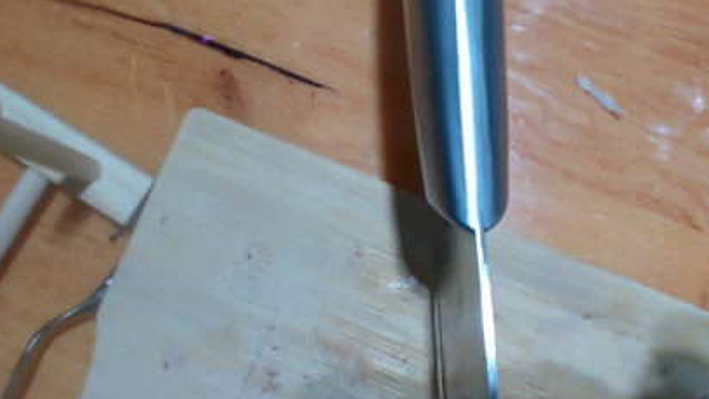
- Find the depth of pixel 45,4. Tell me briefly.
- The camera is separated from pixel 45,4 by 298 millimeters.
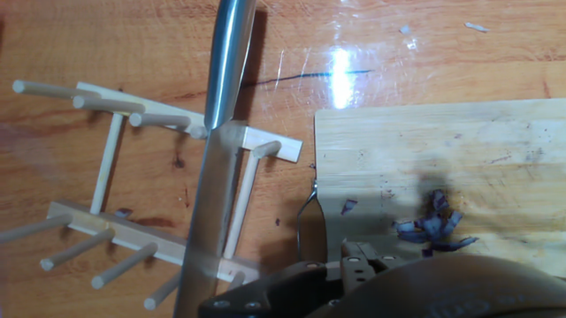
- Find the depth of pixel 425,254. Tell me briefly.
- The camera is separated from pixel 425,254 by 343 millimeters.
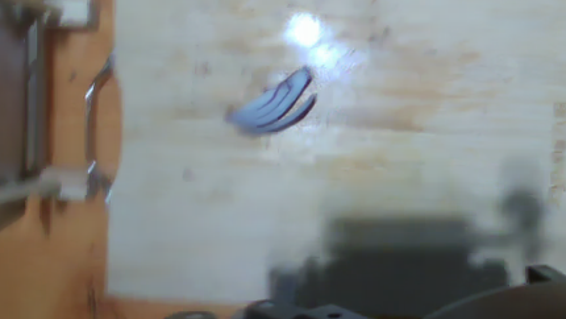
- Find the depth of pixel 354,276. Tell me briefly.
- The camera is separated from pixel 354,276 by 417 millimeters.
